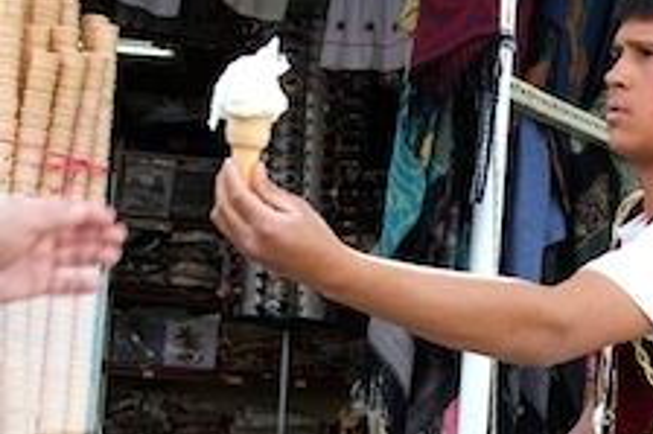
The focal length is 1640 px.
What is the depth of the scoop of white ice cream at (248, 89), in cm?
188.6
